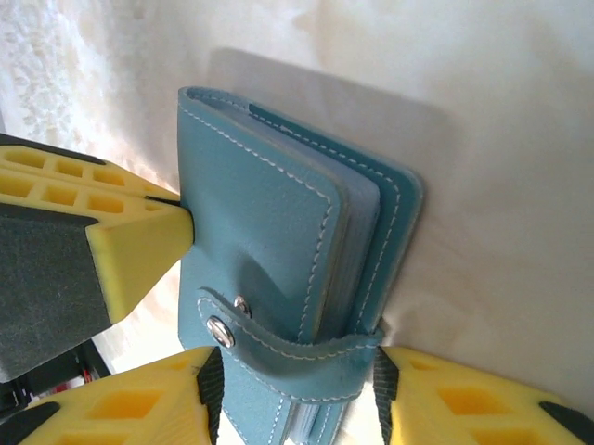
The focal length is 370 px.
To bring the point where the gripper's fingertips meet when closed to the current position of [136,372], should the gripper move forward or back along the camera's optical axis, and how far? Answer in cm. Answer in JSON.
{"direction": "back", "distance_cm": 1.9}

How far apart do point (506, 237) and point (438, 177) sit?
0.017 metres

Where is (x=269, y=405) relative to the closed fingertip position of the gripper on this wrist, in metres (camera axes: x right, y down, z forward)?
(-0.009, 0.017, 0.012)

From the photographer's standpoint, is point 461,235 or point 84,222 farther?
point 84,222

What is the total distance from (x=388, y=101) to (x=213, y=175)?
0.052 meters

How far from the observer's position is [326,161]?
85 millimetres

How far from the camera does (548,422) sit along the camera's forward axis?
5.7 cm

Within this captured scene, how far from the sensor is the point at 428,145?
0.072 metres

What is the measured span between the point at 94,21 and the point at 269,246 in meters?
0.170

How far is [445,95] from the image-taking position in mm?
67

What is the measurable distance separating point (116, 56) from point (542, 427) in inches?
8.00

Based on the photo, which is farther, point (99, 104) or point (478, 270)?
point (99, 104)

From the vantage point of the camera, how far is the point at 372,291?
86 mm

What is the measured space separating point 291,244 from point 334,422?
6.1cm

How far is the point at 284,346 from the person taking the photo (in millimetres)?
85

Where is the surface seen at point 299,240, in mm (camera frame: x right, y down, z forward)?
(0, 3, 81)

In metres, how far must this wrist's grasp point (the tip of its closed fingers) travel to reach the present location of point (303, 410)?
0.023

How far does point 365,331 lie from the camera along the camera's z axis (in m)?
0.090

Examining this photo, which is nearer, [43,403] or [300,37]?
[43,403]

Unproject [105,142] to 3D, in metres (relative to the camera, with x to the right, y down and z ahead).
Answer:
(-0.113, -0.050, 0.214)

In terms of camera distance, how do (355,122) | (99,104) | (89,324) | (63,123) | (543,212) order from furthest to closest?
(63,123), (99,104), (89,324), (355,122), (543,212)

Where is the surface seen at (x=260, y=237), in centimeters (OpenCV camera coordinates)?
(-0.9, 0.3, 9.2)

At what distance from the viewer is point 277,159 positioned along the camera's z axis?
0.081 m

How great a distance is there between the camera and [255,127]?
0.303 ft

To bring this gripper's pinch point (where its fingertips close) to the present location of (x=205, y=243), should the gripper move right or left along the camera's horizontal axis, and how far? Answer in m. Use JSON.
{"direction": "left", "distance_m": 0.030}

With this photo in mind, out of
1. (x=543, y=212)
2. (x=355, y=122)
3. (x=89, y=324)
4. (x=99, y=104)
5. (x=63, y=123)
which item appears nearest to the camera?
(x=543, y=212)

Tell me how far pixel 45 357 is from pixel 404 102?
0.119 meters
